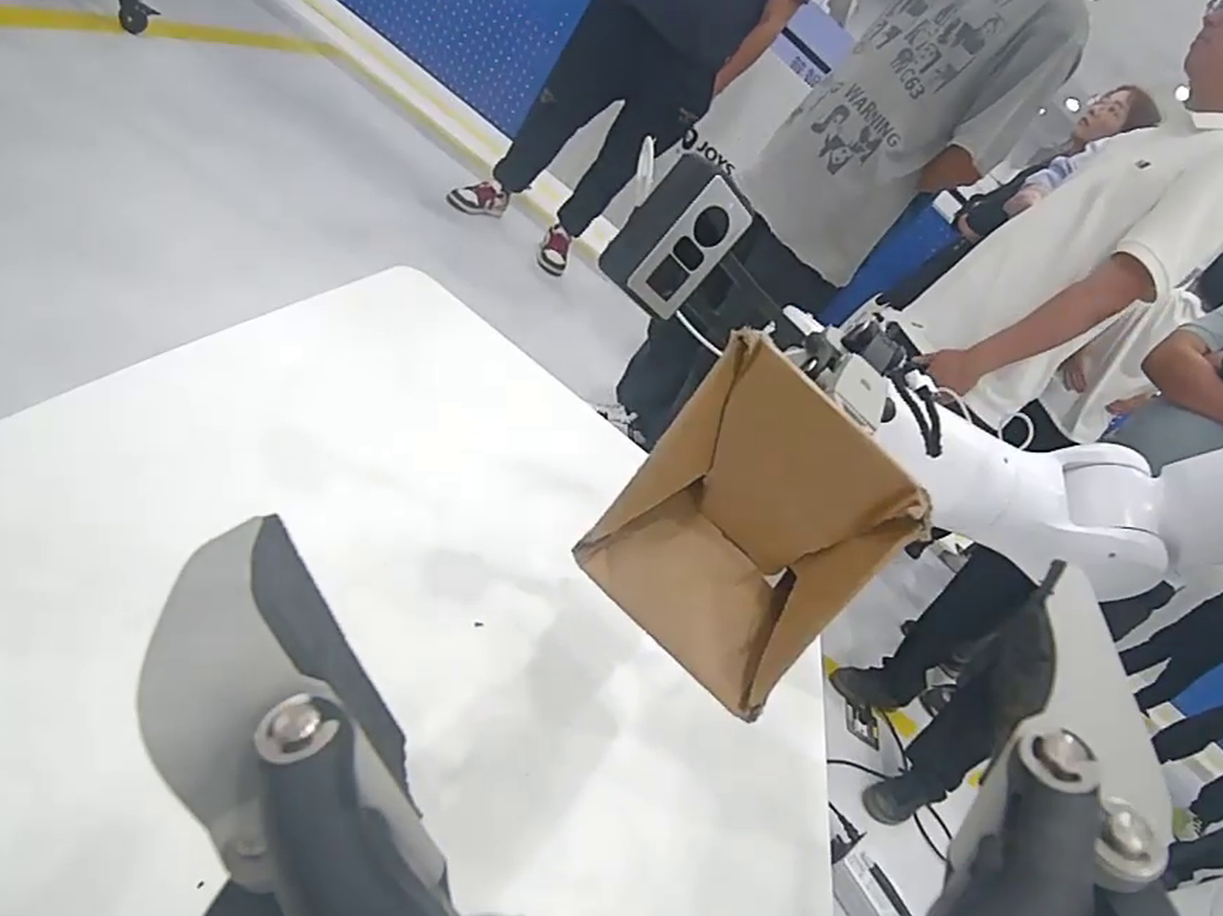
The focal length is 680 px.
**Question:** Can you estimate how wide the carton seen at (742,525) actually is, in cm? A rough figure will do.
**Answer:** 9

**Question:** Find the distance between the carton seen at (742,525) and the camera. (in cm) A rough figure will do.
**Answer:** 22

